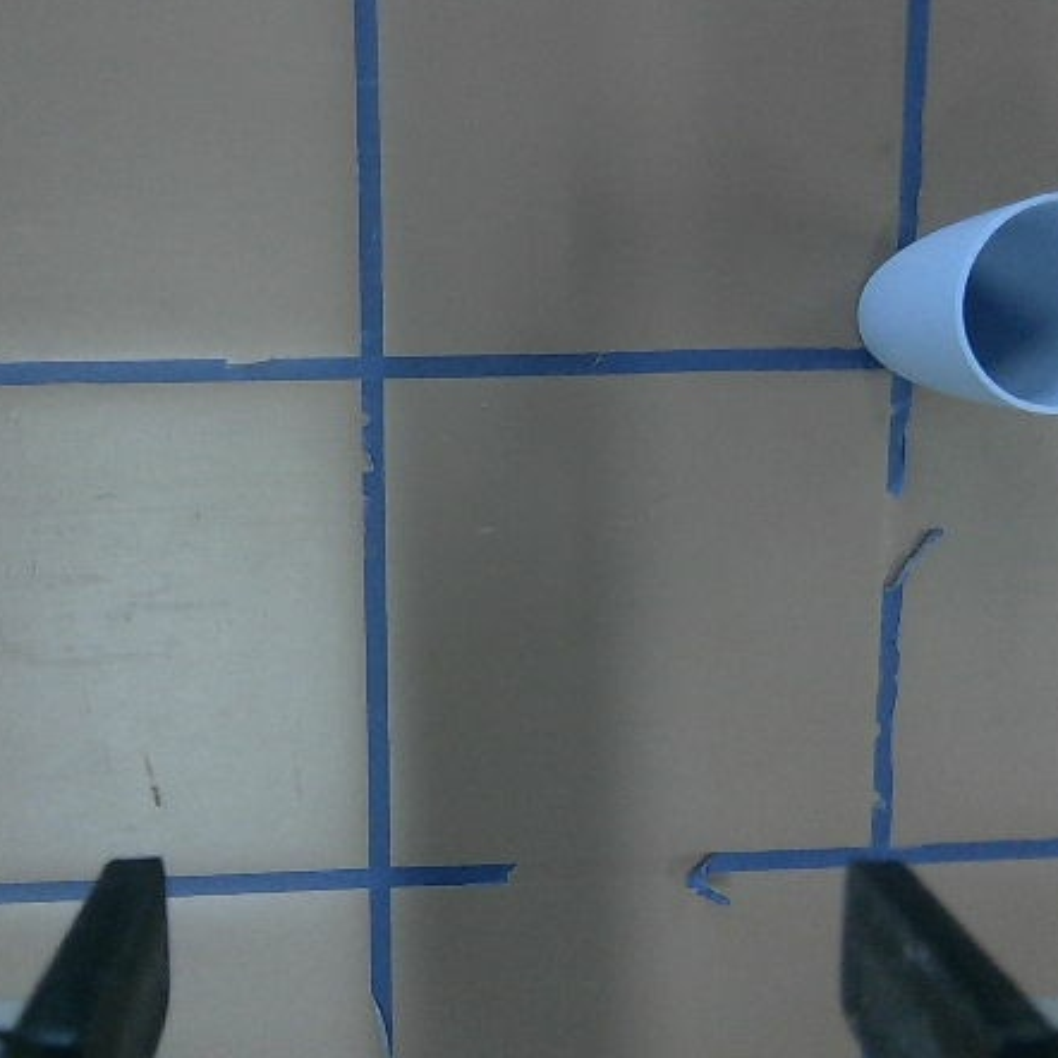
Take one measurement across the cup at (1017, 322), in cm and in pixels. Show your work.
Physical span ≈ 7.9 cm
Edges: (983, 213), (1046, 414)
Apparent span = √((1046 − 983)² + (414 − 213)²) = 211 px
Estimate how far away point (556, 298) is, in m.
0.49
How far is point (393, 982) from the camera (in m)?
0.53
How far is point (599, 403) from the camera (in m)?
0.50
